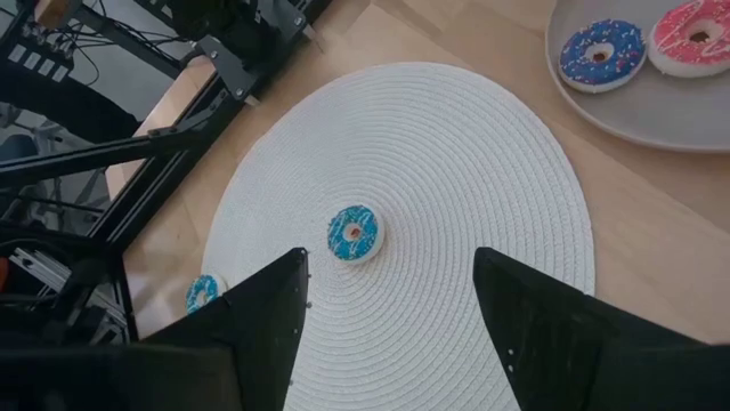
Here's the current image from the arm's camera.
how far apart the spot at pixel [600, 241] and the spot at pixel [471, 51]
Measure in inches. 7.3 inches
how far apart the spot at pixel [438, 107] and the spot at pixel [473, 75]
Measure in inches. 1.5 inches
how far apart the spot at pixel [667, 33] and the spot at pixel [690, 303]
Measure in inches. 6.2 inches
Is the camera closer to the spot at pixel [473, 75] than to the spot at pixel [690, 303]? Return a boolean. false
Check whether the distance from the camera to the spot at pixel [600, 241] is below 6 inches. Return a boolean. false
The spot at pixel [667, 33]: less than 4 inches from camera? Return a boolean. false
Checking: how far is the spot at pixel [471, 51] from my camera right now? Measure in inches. 12.4 inches
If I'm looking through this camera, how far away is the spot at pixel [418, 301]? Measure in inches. 10.8 inches
